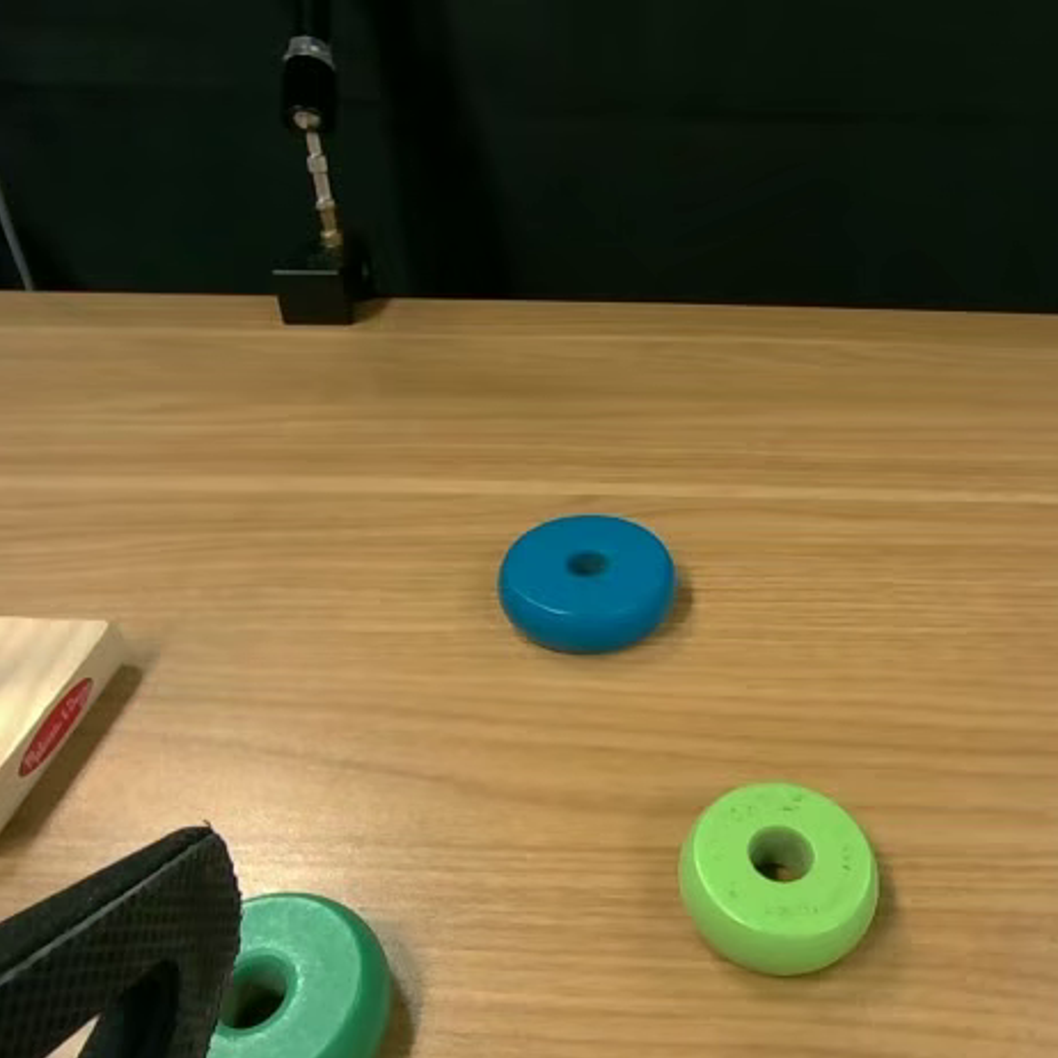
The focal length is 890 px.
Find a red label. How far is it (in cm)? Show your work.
Position in the image: (65, 715)
Edges: (20, 774), (90, 681)
Size in pixels = √((90 − 20)² + (774 − 681)²) = 116 px
Actual size ≈ 3.7 cm
Distance from the camera = focal length × actual size ÷ size in pixels = 890 × 3.7 ÷ 116 = 28.4 cm
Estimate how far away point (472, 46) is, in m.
0.636
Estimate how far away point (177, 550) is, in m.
0.376
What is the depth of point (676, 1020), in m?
0.223
